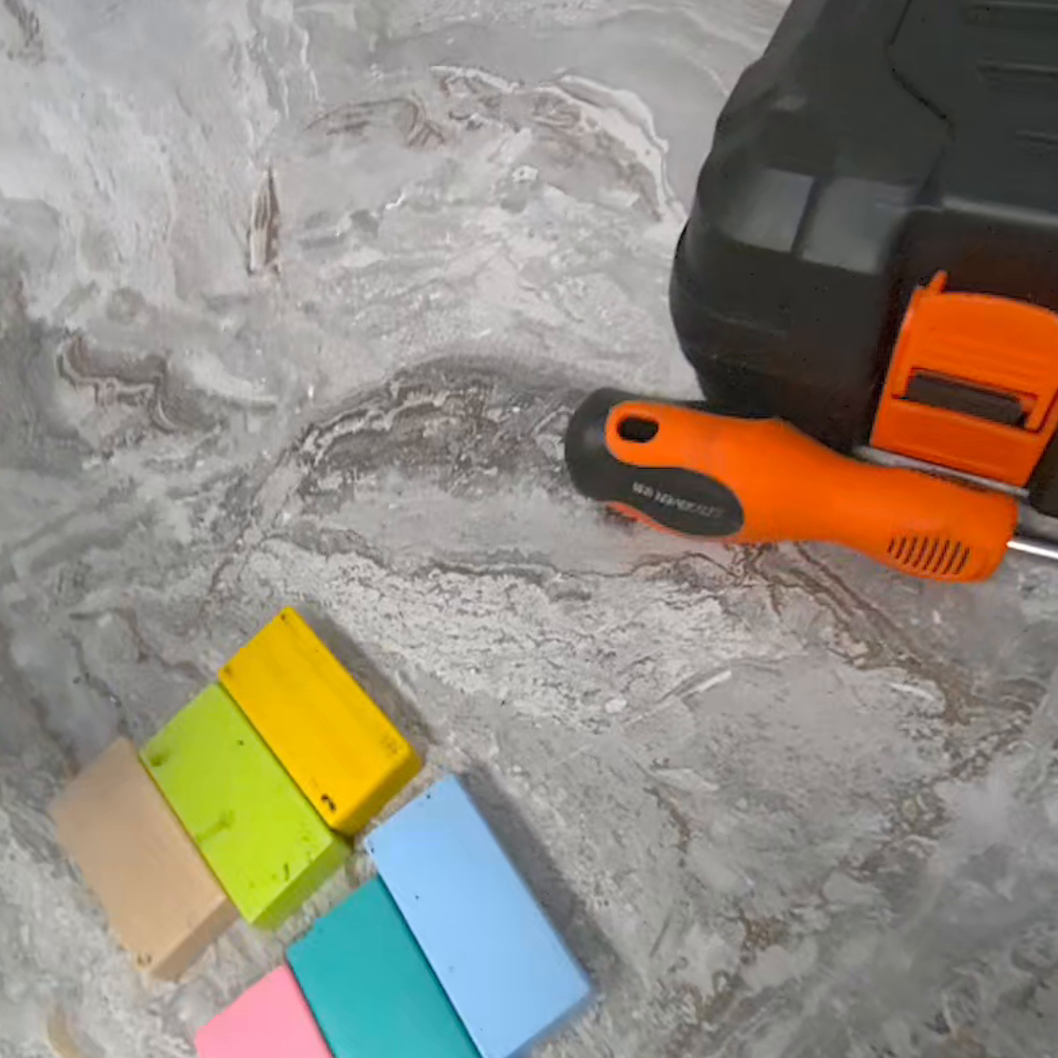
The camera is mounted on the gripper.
the yellow block at (321, 723) grip opening (inches):
1
Euclidean distance the yellow block at (321, 723) to the teal block at (394, 1031) (inches):
3
foreground pick, the teal block at (394, 1031) vs the yellow block at (321, 723):
teal block
